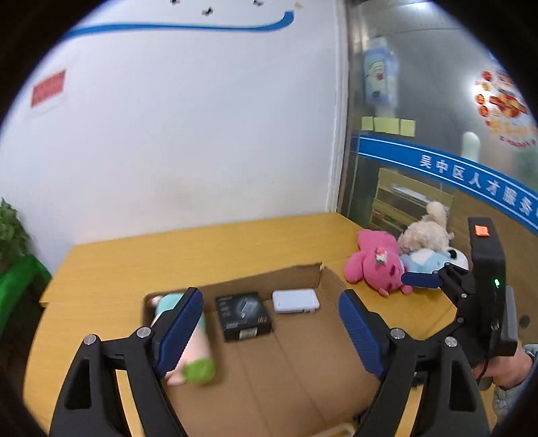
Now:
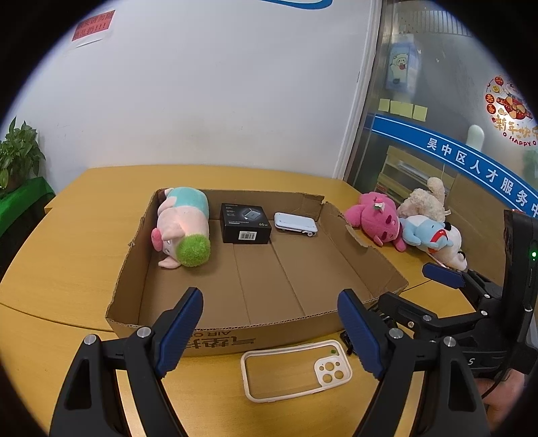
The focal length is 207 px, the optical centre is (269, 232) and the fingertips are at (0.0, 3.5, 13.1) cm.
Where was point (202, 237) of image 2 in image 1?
[204, 360]
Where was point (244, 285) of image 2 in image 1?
[254, 390]
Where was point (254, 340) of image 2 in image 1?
out of view
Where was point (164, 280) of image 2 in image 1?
[178, 397]
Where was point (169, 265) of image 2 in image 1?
[177, 381]
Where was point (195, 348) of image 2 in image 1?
out of view
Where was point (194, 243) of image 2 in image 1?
[198, 368]
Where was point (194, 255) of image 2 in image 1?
[200, 379]
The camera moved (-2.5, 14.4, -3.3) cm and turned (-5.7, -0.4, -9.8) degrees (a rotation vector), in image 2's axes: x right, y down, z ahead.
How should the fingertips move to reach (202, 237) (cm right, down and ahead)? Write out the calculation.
Same point in image 1: (204, 360)
Lens distortion: too large to triangulate
Depth by eye ≈ 31.6 cm
Right of the camera ≈ -10.7 cm
Down from the camera ≈ 0.9 cm
From the fingertips = (right, down, depth) − fingertips = (-10.7, 0.9, 31.6) − (0.0, 3.5, 13.1) = (-10.7, -2.6, 18.5) cm
Between the fingers? no
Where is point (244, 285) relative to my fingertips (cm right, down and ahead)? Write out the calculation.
Same point in image 1: (254, 390)
Lens distortion: too large to triangulate
Depth by eye ≈ 33.7 cm
Right of the camera ≈ -4.3 cm
Down from the camera ≈ 9.0 cm
From the fingertips = (right, down, depth) − fingertips = (-4.3, 9.0, 33.7) − (0.0, 3.5, 13.1) = (-4.3, 5.5, 20.6) cm
Between the fingers? no
